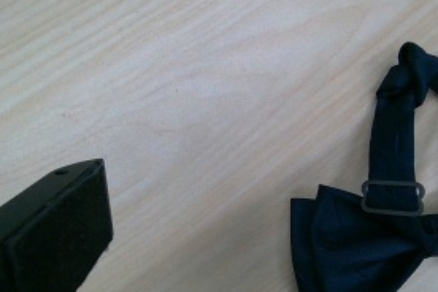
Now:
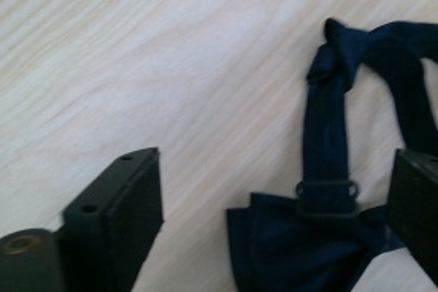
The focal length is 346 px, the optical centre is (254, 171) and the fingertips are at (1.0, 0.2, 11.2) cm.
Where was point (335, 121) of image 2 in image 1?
[405, 130]
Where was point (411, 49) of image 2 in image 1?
out of view
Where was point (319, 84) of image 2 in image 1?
[388, 99]
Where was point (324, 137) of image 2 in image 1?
[393, 143]
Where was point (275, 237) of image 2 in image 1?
[336, 228]
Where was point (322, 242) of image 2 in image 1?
[380, 237]
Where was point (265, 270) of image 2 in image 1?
[324, 256]
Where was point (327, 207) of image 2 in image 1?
[392, 204]
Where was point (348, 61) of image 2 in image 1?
[421, 80]
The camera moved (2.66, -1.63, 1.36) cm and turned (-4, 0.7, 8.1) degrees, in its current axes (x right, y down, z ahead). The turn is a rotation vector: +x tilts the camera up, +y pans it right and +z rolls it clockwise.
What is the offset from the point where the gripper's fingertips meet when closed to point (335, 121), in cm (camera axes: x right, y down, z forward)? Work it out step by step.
Match in image 1: (405, 130)
Lens distortion: small
With the camera's turn undone = (405, 130) rotated by (4, -0.7, -8.1) degrees = (393, 85)
Shift in x = 393 - 335 = 58 px
Pixels from centre = 393 - 254 = 139 px
Depth = (focal length * move right - pixels from centre * move ahead) / shift = (346 * 2.66 - 139 * 1.36) / 58 = (920.36 - 189.04) / 58 = 731.32 / 58 = 12.6 cm
Right of the camera = (x - centre x) * depth / focal length = (335 - 254) * 12.6 / 346 = 2.9 cm
Down from the camera = (y - centre y) * depth / focal length = (121 - 171) * 12.6 / 346 = -1.8 cm
Offset = (right, down, depth) - fingertips = (2.9, -1.8, 12.6) - (1.0, 0.2, 11.2) = (1.9, -2.0, 1.4) cm
If I closed now, would that point be between the fingertips? no
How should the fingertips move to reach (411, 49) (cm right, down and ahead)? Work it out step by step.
Match in image 1: out of view, so can't triangulate
Depth: about 13.5 cm
Right of the camera = (x - centre x) * depth / focal length = (411 - 254) * 13.5 / 346 = 6.1 cm
Down from the camera = (y - centre y) * depth / focal length = (49 - 171) * 13.5 / 346 = -4.8 cm
Offset = (right, down, depth) - fingertips = (6.1, -4.8, 13.5) - (1.0, 0.2, 11.2) = (5.1, -5.0, 2.3) cm
If I closed now, would that point be between the fingertips? no
